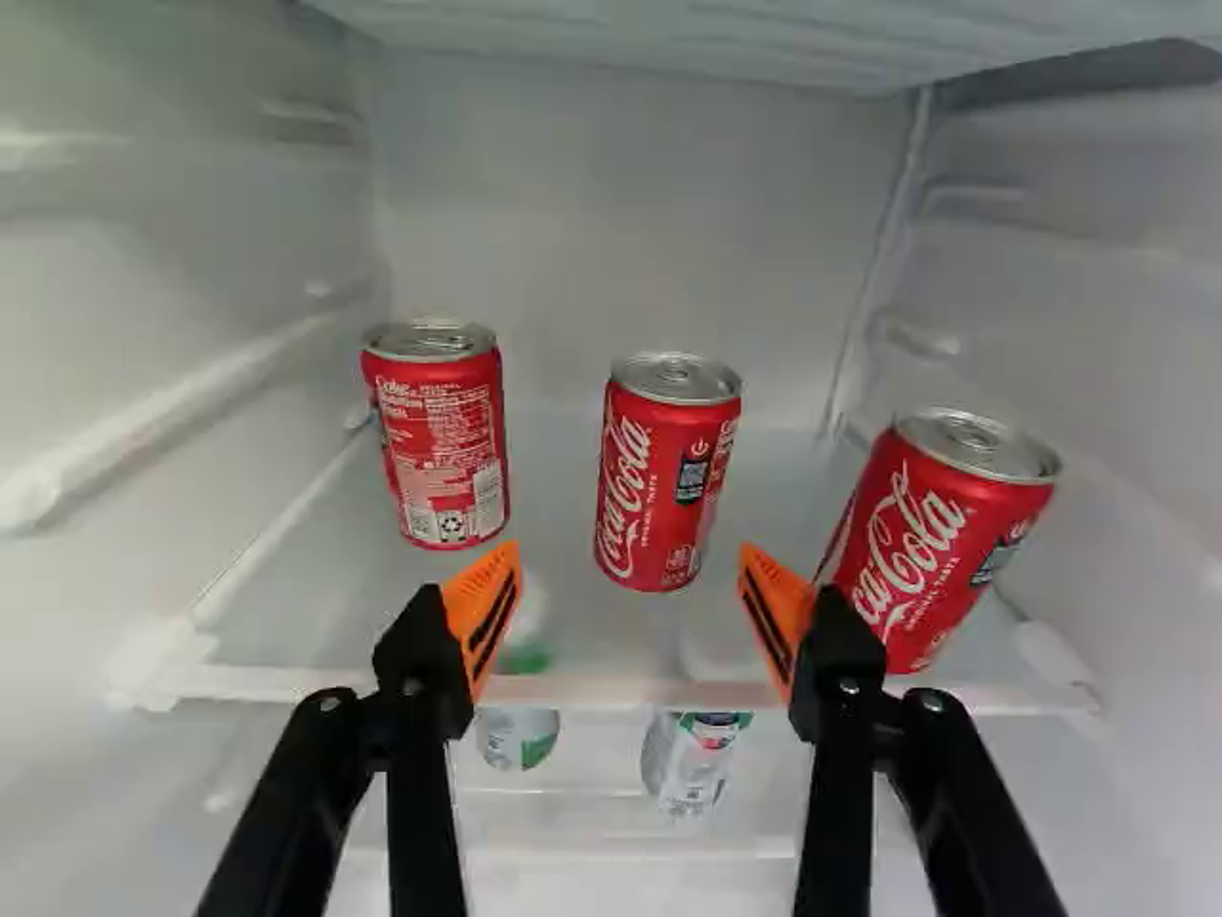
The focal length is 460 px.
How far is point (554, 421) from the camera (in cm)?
39.3
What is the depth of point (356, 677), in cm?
17.8
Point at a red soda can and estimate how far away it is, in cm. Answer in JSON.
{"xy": [430, 371], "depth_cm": 18.1}
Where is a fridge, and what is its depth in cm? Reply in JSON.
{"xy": [892, 209], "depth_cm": 32.6}
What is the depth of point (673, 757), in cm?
26.6
